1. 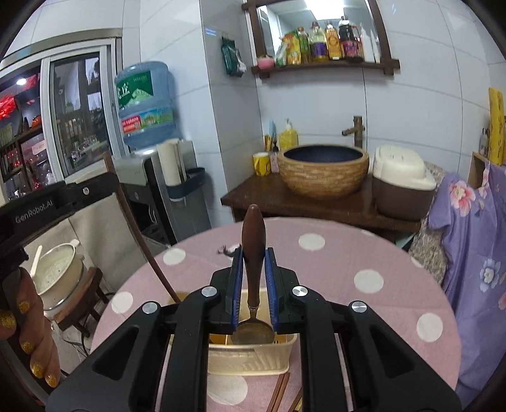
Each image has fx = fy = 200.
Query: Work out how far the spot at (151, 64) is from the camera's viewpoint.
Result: 564 mm
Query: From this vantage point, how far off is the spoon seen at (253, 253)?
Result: 116 mm
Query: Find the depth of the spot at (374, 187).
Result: 533 mm
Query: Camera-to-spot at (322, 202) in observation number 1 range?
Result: 667 mm
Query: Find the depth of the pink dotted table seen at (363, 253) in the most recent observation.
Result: 413 mm
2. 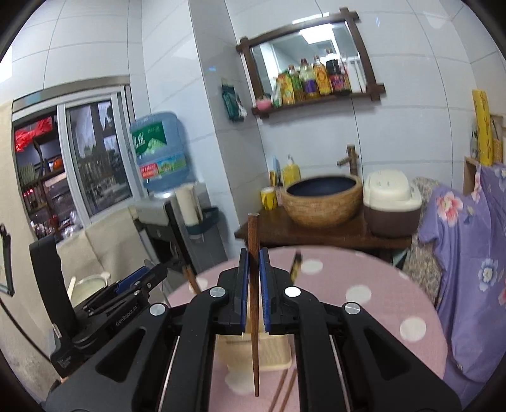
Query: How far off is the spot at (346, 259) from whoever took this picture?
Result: 552 mm
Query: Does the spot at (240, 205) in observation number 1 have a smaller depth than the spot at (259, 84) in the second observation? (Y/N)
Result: Y
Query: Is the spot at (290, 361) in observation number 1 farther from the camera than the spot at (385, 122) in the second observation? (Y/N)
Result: N
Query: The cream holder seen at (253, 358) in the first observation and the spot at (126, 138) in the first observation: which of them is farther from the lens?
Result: the spot at (126, 138) in the first observation
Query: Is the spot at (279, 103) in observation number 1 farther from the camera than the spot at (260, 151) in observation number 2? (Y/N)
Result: N
